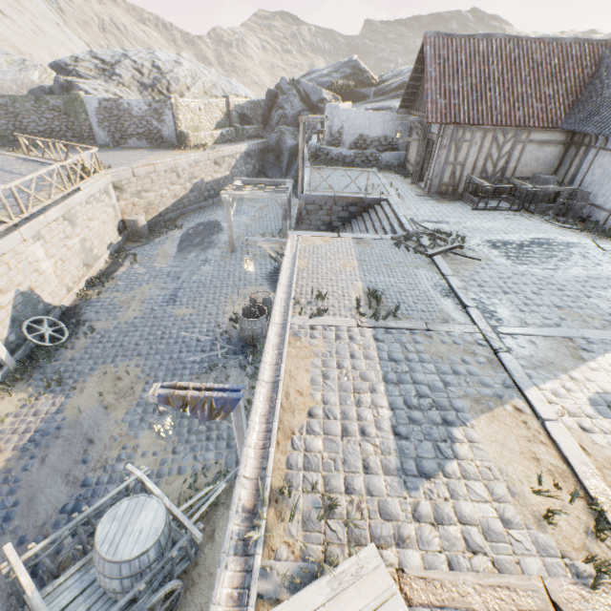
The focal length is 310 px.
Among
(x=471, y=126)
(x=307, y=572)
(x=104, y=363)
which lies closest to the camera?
(x=307, y=572)

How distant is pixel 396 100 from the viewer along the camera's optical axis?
27453 mm

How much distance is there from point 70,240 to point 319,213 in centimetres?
1047

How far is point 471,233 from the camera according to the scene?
10.6m

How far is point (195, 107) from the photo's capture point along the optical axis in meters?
23.0

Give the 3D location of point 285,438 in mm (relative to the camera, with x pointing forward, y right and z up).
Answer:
(4184, -268, -1824)

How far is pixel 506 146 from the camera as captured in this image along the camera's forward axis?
1297 cm

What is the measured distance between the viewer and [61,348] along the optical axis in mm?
9992

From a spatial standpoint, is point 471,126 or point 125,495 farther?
point 471,126

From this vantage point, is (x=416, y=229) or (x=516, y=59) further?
(x=516, y=59)

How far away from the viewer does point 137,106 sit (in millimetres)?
21031

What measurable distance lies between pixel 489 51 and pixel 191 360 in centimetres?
1730

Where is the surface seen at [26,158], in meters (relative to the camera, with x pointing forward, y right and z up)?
(17.91, -16.37, 8.65)

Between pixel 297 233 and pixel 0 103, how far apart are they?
964 inches

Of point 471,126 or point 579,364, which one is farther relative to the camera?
point 471,126

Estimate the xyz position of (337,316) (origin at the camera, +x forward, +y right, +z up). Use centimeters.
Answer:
(653, 68, -23)

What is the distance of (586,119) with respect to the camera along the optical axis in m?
11.5

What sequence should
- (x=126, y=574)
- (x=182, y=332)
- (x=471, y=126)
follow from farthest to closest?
(x=471, y=126)
(x=182, y=332)
(x=126, y=574)

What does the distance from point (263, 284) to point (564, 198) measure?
497 inches

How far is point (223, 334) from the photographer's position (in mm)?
10828

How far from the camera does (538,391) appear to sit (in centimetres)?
492

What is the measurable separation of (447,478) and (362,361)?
213 centimetres

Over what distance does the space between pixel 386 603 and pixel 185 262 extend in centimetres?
1486
